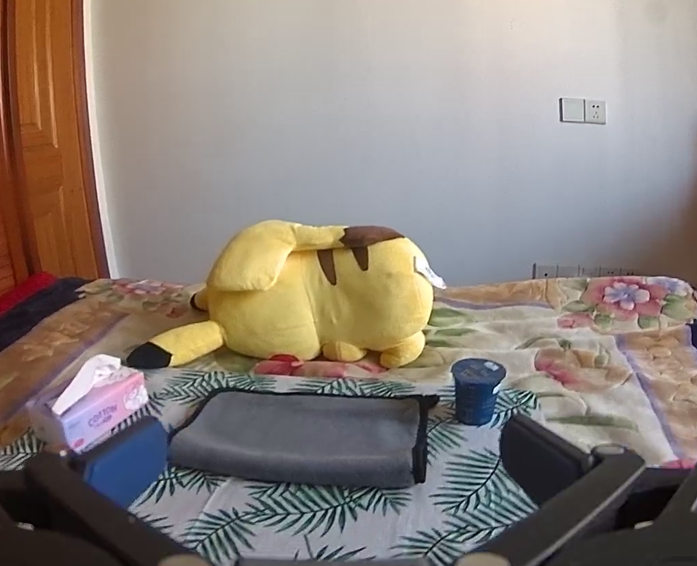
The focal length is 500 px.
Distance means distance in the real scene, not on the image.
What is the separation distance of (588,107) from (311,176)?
3.237ft

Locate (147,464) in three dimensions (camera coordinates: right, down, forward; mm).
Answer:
(-48, 43, 108)

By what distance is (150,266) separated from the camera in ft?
6.54

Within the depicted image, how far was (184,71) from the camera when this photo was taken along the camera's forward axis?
1.71 meters

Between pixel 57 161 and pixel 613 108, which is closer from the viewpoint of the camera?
pixel 613 108

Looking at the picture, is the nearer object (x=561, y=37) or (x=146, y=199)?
(x=561, y=37)

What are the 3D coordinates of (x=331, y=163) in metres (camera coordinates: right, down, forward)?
(-0.059, -0.414, 1.721)

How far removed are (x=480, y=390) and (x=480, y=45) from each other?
1337 millimetres

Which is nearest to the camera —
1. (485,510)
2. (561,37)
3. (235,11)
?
(485,510)

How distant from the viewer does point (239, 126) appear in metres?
1.74

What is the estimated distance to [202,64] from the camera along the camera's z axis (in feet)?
5.54

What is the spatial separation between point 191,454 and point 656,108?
5.638 ft

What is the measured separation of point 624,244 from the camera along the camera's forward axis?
159.3cm

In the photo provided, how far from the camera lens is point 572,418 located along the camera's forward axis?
60.2cm

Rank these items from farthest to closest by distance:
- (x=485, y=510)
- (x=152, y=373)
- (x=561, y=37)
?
(x=561, y=37) → (x=152, y=373) → (x=485, y=510)

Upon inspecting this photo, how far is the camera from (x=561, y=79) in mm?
1477

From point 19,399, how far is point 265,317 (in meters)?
0.42

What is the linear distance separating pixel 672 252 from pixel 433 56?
108.9cm

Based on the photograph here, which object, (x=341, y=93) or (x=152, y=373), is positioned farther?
(x=341, y=93)

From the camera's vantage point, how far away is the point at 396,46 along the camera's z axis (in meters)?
1.55

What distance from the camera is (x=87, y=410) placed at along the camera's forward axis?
1.753 feet

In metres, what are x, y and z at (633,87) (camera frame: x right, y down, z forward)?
(0.963, -0.666, 1.425)

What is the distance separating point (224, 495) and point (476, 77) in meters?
1.50
